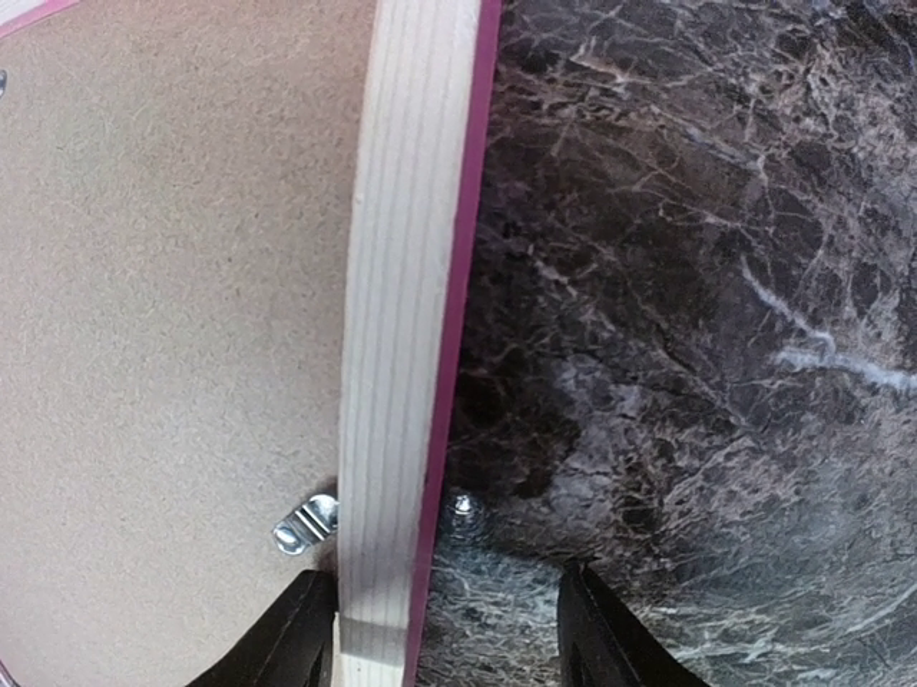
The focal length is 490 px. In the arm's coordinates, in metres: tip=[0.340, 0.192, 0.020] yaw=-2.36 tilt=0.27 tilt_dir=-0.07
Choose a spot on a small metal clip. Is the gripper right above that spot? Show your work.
Small metal clip: at (310, 523)
Where the gripper would land: (453, 570)
Offset right in the image ≈ -0.030 m
Offset up in the image ≈ 0.013 m
Image right, in the arm's axes = (cos(yaw), sin(yaw)) = (cos(-2.36), sin(-2.36)) = (-0.710, -0.704)
Image up, in the arm's axes = (-sin(yaw), cos(yaw)) = (0.704, -0.710)
Move = offset right × image right + offset up × image up = -0.030 × (-0.710, -0.704) + 0.013 × (0.704, -0.710) = (0.030, 0.012) m
Target = tip + move = (0.340, 0.192) + (0.030, 0.012) = (0.370, 0.204) m
Length of the move = √(0.030² + 0.012²) = 0.032 m
Lined up (within 0.02 m)? 0.032 ≥ 0.02, so no
